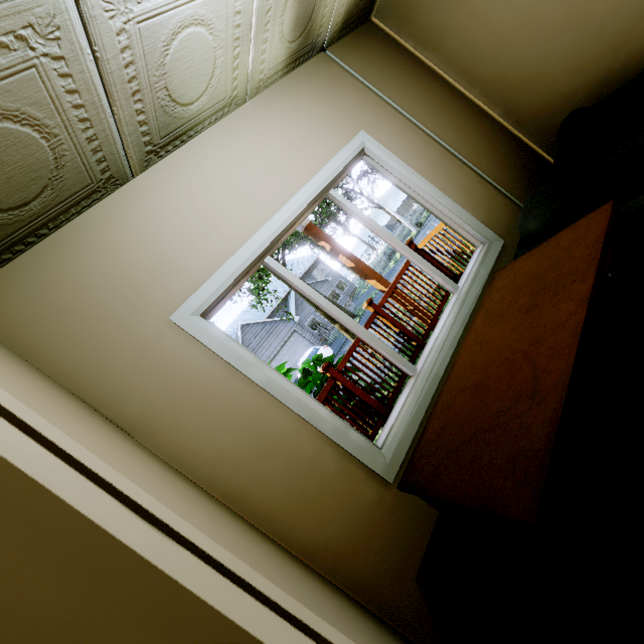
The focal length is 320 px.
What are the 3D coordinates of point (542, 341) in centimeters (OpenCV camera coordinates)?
(82, 7, 119)

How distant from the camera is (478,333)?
5.46 ft

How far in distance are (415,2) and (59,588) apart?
4.13 m

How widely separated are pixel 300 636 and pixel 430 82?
3.81m

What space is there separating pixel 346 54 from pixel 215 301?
8.29 ft

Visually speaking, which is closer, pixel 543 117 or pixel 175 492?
pixel 175 492

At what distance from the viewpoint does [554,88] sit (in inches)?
108

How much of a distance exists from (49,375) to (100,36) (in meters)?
1.36

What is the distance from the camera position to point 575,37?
2.48 m

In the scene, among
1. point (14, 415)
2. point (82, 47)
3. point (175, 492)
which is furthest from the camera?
point (82, 47)

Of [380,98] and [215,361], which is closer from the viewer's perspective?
[215,361]

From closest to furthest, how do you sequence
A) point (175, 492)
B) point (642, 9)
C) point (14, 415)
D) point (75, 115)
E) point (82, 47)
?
point (14, 415) < point (175, 492) < point (82, 47) < point (75, 115) < point (642, 9)

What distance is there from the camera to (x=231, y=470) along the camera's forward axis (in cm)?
147

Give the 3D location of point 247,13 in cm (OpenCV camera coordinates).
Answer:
(-40, -166, 174)

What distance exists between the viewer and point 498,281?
187cm

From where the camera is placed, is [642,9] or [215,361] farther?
[642,9]

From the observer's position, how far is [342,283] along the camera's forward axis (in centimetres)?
3859

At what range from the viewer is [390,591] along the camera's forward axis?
1.49 meters

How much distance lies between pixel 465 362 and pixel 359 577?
1.11 m

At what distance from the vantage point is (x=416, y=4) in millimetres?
2840

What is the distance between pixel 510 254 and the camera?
2502mm

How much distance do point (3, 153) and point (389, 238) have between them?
196 cm

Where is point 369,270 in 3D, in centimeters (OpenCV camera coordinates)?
(83, -90, 558)
